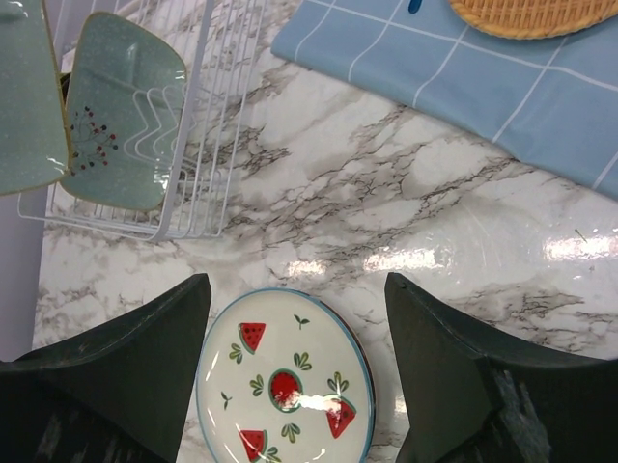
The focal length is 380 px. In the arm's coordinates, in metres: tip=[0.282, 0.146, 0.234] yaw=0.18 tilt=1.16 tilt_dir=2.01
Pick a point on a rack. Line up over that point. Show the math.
Rack: at (200, 198)
Spot straight below the gripper: (432, 300)
Gap right in the image ~ -0.284 m
Gap up in the image ~ 0.142 m
Image right, in the arm's axes = (cos(yaw), sin(yaw)) = (cos(0.18), sin(0.18)) = (0.984, 0.179)
Image up, in the arm's axes = (-sin(yaw), cos(yaw)) = (-0.179, 0.984)
Move = gap right * image right + gap up * image up = -0.284 * (0.984, 0.179) + 0.142 * (-0.179, 0.984) = (-0.305, 0.089) m
Target = tip + move = (0.282, 0.146) + (-0.305, 0.089) = (-0.023, 0.235) m
Length of the move = sqrt((-0.305)**2 + 0.089**2) = 0.318 m
Already lined up (within 0.02 m)? 0.318 >= 0.02, so no
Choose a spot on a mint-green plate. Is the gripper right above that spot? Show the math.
Mint-green plate: at (35, 158)
Spot straight below the gripper: (432, 300)
Gap right in the image ~ -0.301 m
Gap up in the image ~ 0.133 m
Image right, in the arm's axes = (cos(yaw), sin(yaw)) = (cos(0.18), sin(0.18)) = (0.984, 0.179)
Image up, in the arm's axes = (-sin(yaw), cos(yaw)) = (-0.179, 0.984)
Move = gap right * image right + gap up * image up = -0.301 * (0.984, 0.179) + 0.133 * (-0.179, 0.984) = (-0.320, 0.077) m
Target = tip + move = (0.282, 0.146) + (-0.320, 0.077) = (-0.038, 0.223) m
Length of the move = sqrt((-0.320)**2 + 0.077**2) = 0.329 m
Lined up (within 0.02 m)? 0.329 >= 0.02, so no
